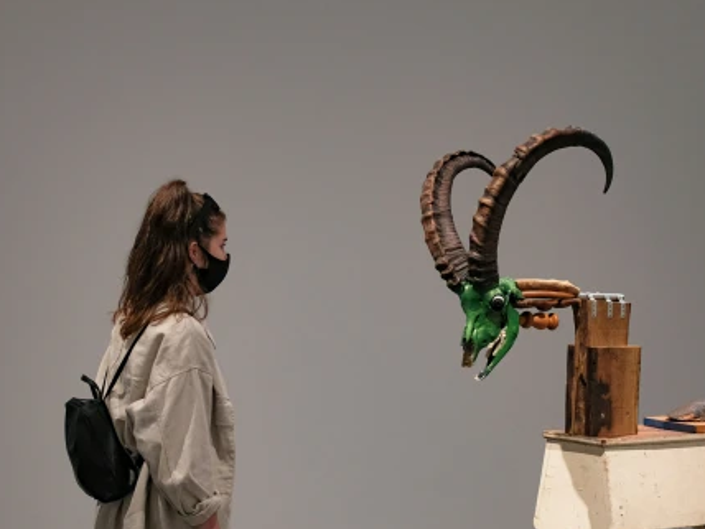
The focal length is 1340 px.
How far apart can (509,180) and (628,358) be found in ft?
2.13

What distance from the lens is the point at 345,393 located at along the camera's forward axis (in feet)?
21.9

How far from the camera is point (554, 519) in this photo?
385 centimetres

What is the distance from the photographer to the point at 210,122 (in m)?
6.39

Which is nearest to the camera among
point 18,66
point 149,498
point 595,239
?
point 149,498

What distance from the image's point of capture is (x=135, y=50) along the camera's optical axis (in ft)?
20.6

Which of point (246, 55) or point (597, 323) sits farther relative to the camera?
point (246, 55)

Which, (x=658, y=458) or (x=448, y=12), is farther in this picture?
(x=448, y=12)

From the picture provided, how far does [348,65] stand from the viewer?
6.74 m

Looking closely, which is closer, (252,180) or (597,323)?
(597,323)

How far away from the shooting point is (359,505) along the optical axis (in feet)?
22.0

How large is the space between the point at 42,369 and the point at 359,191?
1.78 meters

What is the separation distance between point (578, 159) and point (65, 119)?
9.27ft

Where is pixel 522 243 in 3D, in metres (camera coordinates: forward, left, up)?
(7.19, -0.92, 0.12)

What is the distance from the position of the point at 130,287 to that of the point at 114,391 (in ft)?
0.93

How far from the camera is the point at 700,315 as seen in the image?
773cm

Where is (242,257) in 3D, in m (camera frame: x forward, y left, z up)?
(6.44, 0.52, 0.03)

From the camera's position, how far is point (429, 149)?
6.92 m

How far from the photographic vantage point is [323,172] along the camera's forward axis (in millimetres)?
6640

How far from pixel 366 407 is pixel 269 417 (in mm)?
529

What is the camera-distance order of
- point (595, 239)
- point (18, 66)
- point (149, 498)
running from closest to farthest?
point (149, 498)
point (18, 66)
point (595, 239)

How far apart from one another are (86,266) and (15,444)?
846 millimetres

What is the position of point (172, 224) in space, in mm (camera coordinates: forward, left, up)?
(3608, 480, 105)
